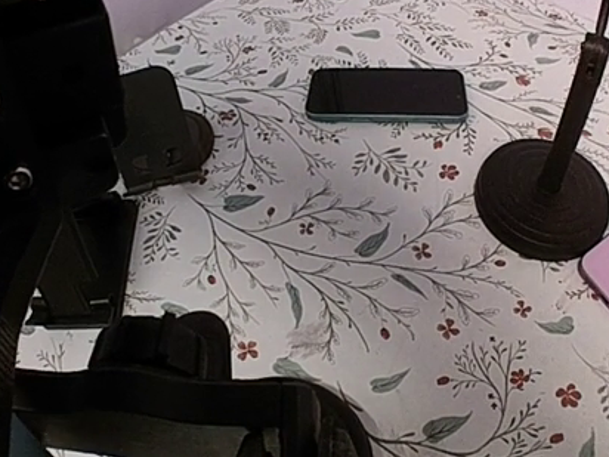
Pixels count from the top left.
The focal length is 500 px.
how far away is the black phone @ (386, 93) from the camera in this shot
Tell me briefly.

I'd estimate 442 mm.

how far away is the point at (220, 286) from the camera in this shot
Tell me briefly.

I'd estimate 356 mm.

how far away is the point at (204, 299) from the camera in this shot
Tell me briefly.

I'd estimate 351 mm.

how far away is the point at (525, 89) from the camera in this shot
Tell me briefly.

I'd estimate 443 mm.

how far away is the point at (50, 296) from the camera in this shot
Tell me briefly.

I'd estimate 328 mm.

